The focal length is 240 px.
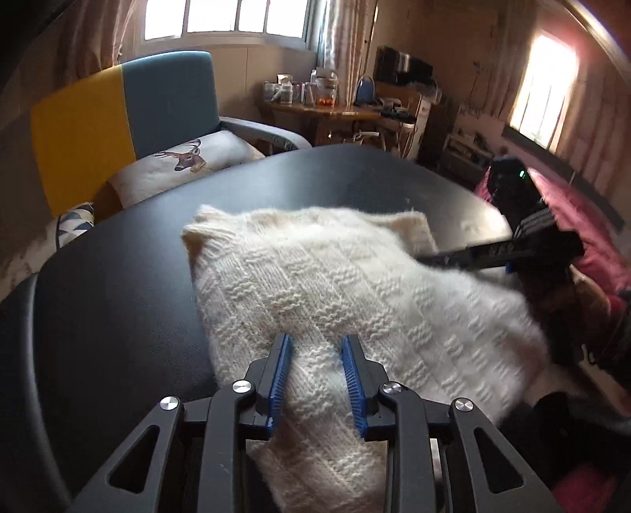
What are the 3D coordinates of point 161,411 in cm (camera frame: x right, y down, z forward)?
(-5.0, 4.4, 5.9)

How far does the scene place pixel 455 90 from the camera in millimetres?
1775

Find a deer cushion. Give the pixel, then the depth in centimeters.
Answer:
(185,158), 63.4 centimeters

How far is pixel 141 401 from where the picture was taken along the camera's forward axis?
14.1 centimetres

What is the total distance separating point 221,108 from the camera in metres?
1.016

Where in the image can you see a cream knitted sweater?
(335, 284)

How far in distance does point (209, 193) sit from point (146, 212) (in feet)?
0.365

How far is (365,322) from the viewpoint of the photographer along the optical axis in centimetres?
12.7

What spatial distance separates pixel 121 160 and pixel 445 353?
100.0 cm

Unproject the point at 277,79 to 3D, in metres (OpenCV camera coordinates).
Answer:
(-0.225, -1.178, 1.097)

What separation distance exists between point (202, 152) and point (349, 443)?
0.848m

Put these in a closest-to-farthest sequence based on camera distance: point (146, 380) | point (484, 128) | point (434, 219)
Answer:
point (146, 380)
point (434, 219)
point (484, 128)

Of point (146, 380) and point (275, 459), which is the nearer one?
point (275, 459)

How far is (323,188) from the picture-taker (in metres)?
0.409

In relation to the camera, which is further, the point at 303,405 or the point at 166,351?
the point at 166,351

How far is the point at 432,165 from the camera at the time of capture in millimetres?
2304

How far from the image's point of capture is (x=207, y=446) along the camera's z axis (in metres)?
0.048

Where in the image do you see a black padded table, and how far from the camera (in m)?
(118, 300), 0.202 m

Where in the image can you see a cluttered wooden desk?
(335, 110)

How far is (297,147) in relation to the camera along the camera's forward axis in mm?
656

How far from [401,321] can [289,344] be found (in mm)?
64

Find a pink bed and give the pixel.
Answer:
(583,236)
